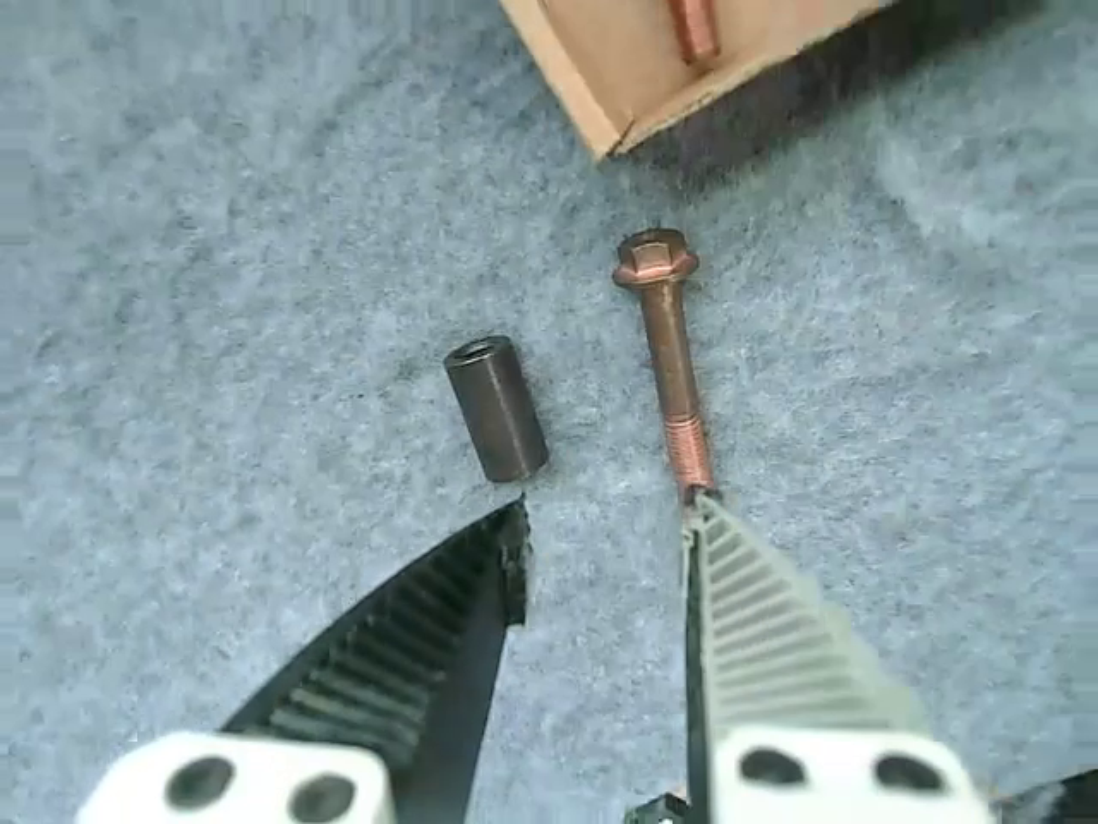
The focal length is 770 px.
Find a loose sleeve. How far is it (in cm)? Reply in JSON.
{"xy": [496, 407], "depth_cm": 18.8}
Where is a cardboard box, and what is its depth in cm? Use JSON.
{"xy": [592, 95], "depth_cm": 14.1}
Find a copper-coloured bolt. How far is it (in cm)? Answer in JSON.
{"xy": [664, 361], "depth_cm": 18.6}
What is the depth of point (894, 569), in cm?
21.0
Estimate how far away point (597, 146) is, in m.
0.142
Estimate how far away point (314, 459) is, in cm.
21.2
